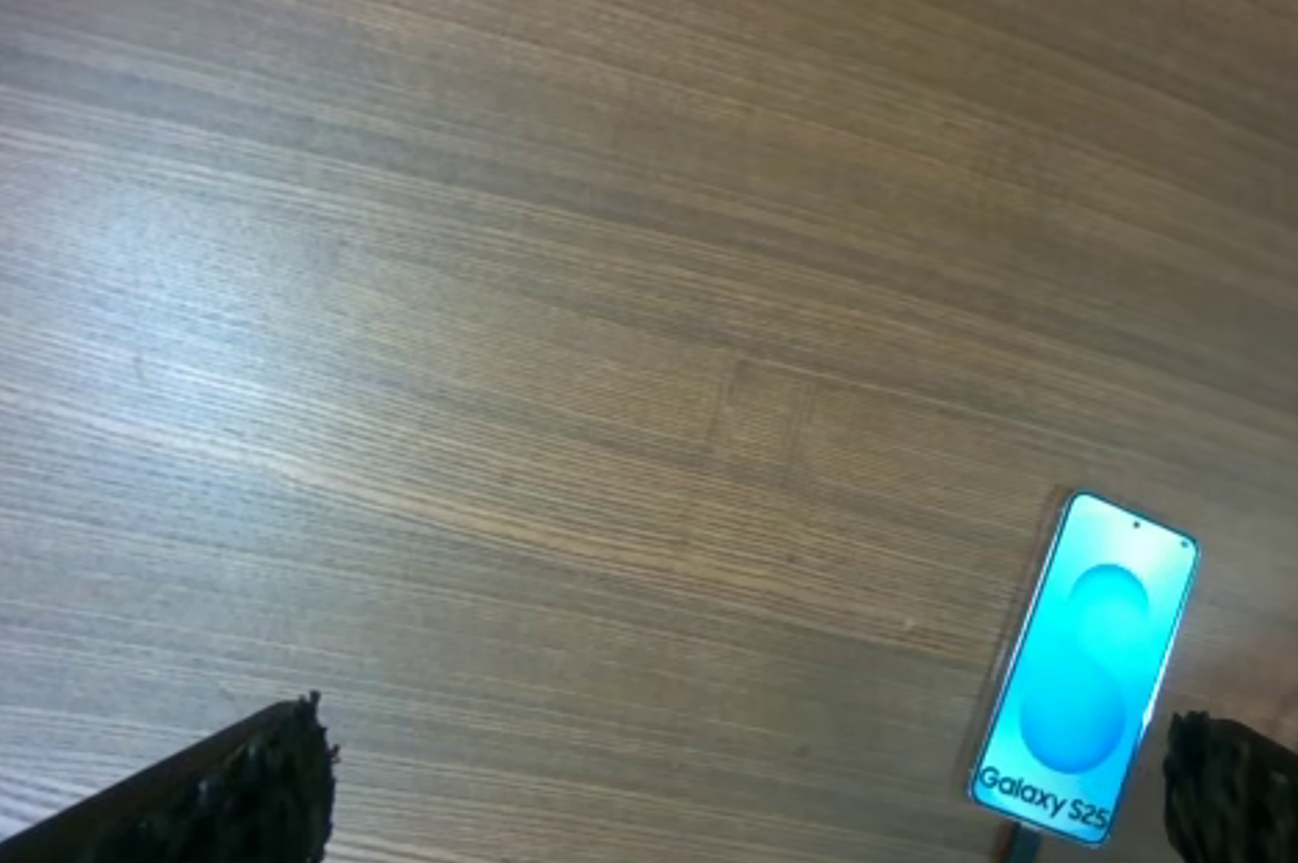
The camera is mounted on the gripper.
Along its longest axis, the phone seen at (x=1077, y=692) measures 0.145 metres.
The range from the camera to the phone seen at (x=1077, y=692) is 0.399 metres.
